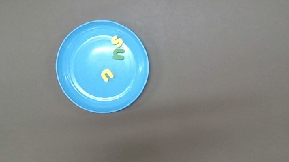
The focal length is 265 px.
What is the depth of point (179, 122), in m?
0.593
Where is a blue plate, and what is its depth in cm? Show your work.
Location: (82, 71)
Opposite edges: (56, 67), (149, 67)
Apparent span = 149 - 56 = 93 px
Physical span: about 20.0 cm
Distance from the camera = focal length * physical span / apparent span = 265 * 20.0 / 93 = 57.0 cm
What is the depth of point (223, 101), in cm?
59.0
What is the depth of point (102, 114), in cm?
59.3
